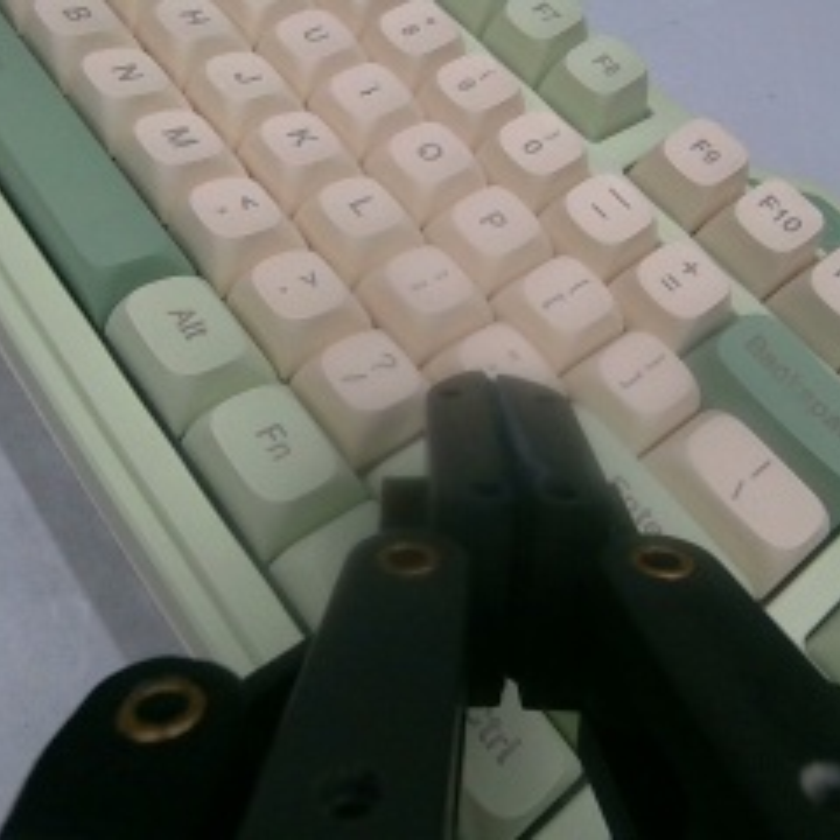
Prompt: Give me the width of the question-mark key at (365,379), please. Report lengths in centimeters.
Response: 1.6 centimeters.

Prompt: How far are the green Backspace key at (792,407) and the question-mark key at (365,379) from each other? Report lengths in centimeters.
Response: 6.9 centimeters.

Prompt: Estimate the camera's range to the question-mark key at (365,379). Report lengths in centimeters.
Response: 11.3 centimeters.

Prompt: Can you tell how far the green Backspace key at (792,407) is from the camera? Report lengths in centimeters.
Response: 12.2 centimeters.

